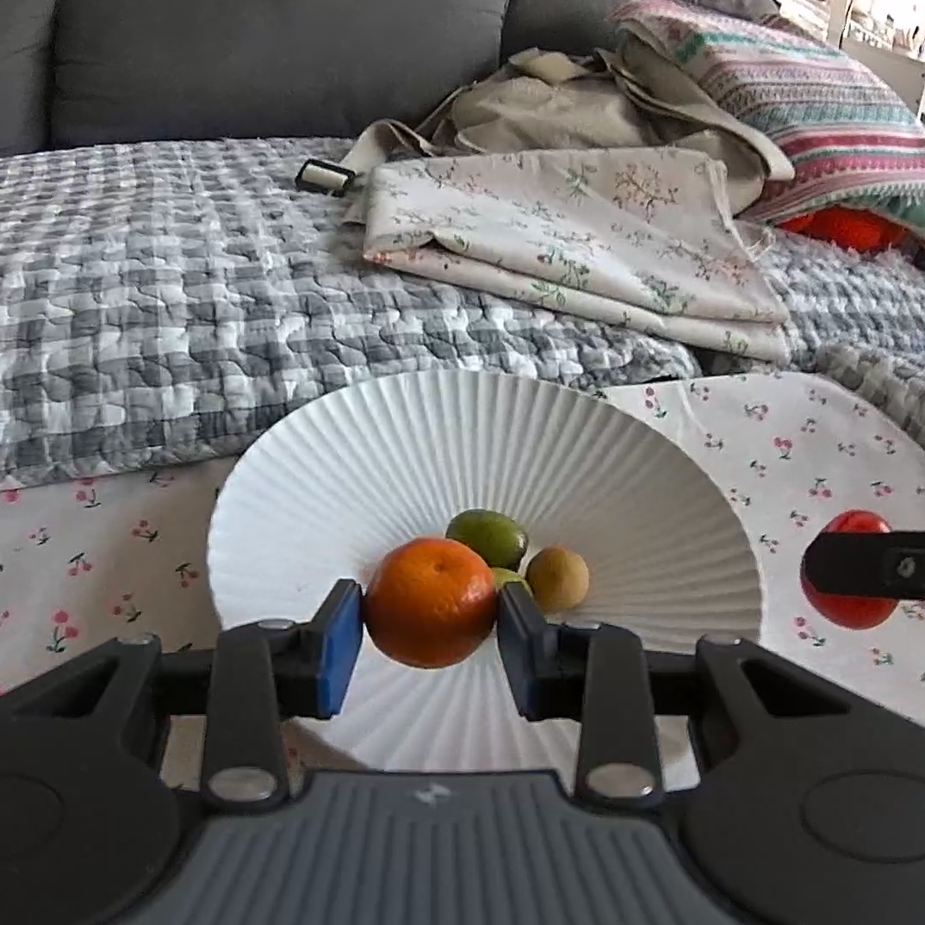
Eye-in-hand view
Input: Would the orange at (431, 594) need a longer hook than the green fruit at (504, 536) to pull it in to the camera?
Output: no
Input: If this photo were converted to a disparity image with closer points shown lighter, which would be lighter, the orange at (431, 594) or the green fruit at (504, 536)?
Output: the orange
